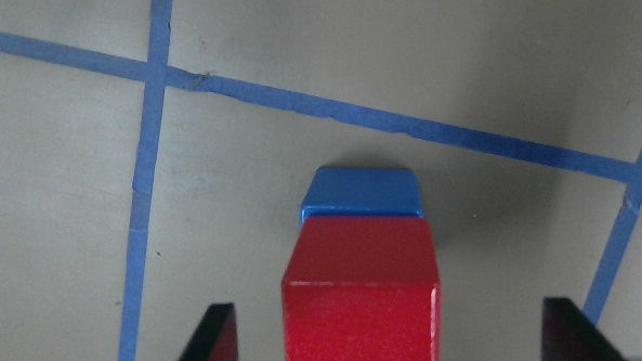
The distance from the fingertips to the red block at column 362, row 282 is 1.4 centimetres.
